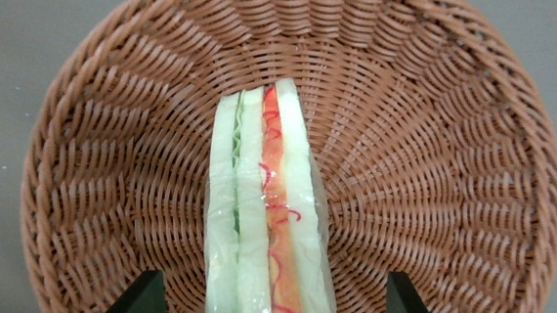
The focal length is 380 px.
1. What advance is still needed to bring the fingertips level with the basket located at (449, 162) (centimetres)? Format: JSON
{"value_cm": 9.0}
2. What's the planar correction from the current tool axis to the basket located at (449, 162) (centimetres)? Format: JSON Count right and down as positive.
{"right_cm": 10.6, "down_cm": -3.4}
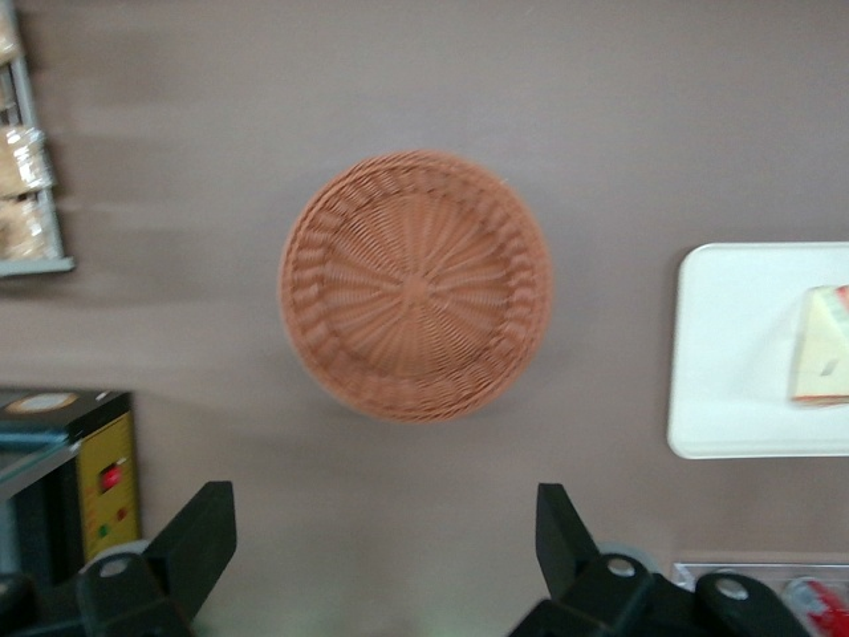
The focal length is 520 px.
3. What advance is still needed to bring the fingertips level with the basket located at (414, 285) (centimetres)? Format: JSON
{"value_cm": 44.3}
